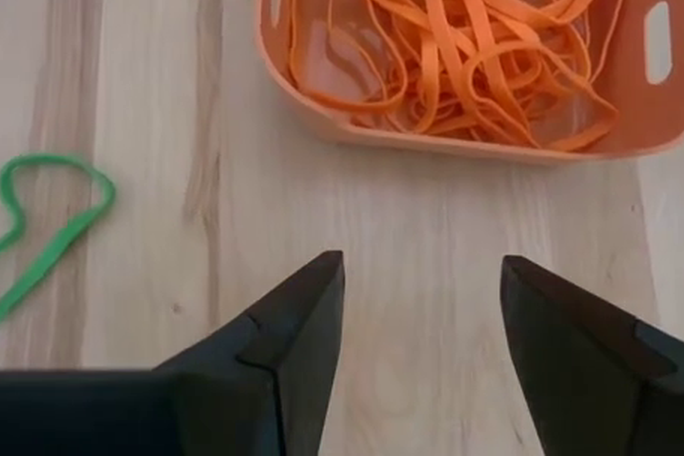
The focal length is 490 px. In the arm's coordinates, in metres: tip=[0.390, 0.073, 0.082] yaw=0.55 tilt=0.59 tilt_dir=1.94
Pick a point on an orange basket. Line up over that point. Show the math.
Orange basket: at (651, 87)
Going straight down, the gripper lands at: (380, 283)
Gap right in the picture ≈ 0.102 m
Gap up in the picture ≈ 0.074 m
Picture right, in the arm's axes = (cos(yaw), sin(yaw)) = (cos(0.55), sin(0.55)) = (0.853, 0.523)
Picture up, in the arm's axes = (-sin(yaw), cos(yaw)) = (-0.523, 0.853)
Move = gap right · picture right + gap up · picture up = 0.102 · (0.853, 0.523) + 0.074 · (-0.523, 0.853) = (0.048, 0.116) m
Goal = tip + move = (0.390, 0.073) + (0.048, 0.116) = (0.438, 0.189) m
Length of the move = √(0.048² + 0.116²) = 0.126 m
Already lined up (within 0.02 m)? 0.126 ≥ 0.02, so no
